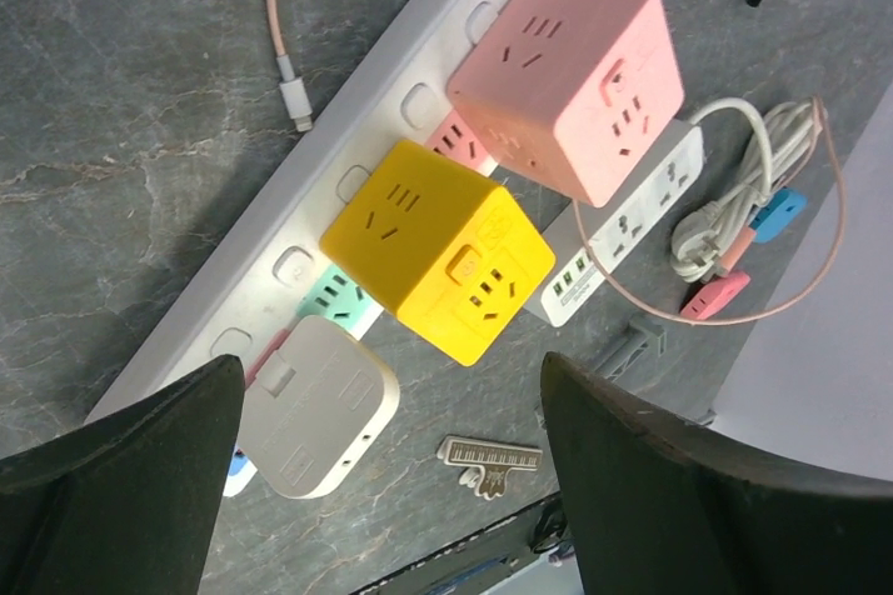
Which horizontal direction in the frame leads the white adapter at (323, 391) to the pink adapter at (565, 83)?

Right.

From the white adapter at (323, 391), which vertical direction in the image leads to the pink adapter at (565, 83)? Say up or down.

Up.

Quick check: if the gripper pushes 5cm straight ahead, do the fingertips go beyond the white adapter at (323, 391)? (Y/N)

Y.

